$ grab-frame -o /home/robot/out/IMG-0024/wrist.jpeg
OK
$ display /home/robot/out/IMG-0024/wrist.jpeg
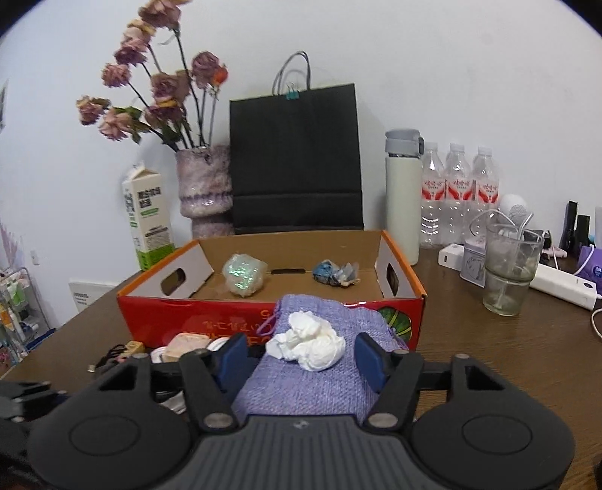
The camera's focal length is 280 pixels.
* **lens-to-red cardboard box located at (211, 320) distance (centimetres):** 25.4
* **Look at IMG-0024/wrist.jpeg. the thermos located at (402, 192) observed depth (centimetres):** 42.1
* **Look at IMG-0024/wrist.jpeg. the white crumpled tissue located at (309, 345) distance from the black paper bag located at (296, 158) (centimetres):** 40.5
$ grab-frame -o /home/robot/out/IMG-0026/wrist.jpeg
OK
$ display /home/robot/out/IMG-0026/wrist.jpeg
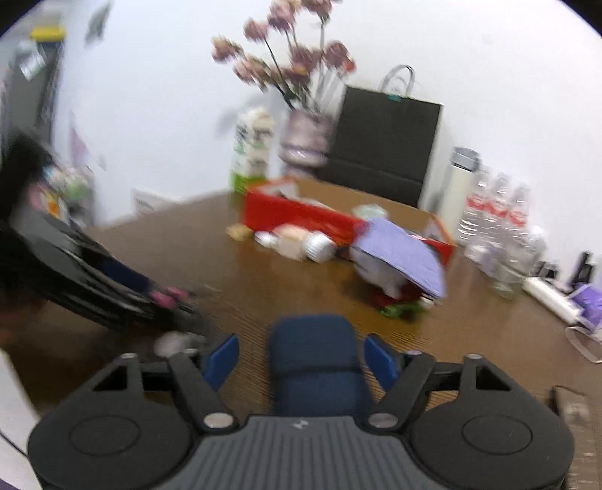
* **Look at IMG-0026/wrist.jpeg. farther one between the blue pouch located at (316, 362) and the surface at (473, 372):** blue pouch located at (316, 362)
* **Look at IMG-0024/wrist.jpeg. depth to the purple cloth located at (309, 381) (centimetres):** 14.2
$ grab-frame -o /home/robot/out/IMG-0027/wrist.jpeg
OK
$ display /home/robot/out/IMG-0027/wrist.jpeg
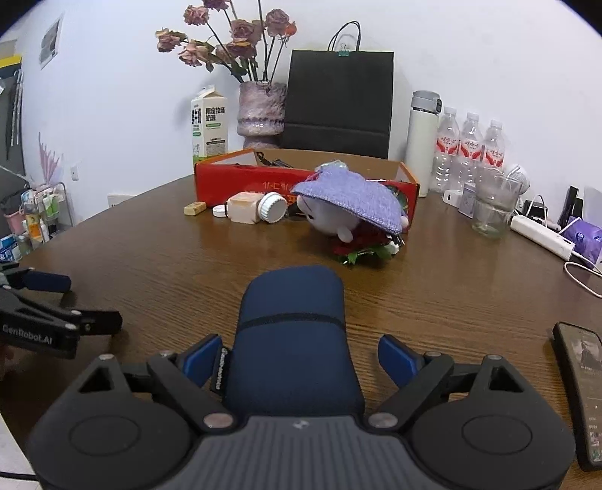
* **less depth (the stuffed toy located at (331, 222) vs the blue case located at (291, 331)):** blue case
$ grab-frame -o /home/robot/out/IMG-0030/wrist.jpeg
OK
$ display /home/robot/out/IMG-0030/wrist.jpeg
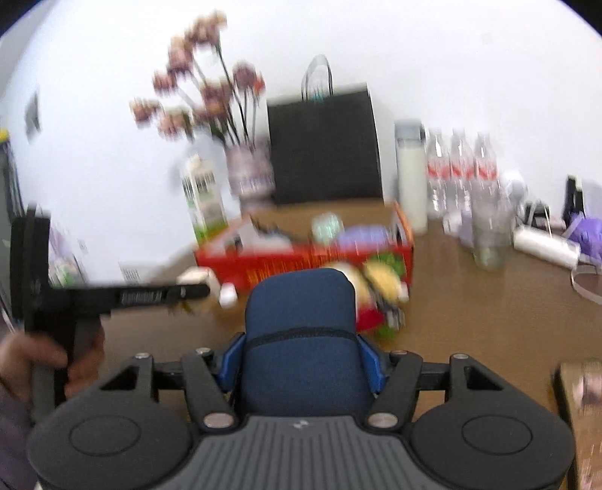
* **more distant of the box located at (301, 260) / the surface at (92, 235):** surface at (92, 235)
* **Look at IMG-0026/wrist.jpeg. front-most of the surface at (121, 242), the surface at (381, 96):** surface at (121, 242)
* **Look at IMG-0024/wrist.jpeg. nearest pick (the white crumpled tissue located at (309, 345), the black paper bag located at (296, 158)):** white crumpled tissue
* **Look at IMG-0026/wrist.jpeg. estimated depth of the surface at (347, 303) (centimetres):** 31.1
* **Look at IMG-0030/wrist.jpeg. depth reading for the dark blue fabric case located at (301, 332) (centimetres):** 11.2
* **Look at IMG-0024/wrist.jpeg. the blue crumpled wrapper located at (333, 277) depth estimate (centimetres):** 40.5
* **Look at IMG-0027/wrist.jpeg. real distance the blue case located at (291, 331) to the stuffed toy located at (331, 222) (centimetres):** 13.8
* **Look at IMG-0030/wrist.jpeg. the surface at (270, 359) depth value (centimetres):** 10.6
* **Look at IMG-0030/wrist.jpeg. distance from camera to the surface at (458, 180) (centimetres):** 56.3
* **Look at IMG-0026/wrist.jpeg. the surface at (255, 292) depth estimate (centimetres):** 29.7
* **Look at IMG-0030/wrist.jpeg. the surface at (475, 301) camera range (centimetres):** 31.6
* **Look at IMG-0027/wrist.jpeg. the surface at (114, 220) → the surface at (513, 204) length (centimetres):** 64.8
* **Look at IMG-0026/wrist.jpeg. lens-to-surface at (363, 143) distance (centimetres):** 60.7
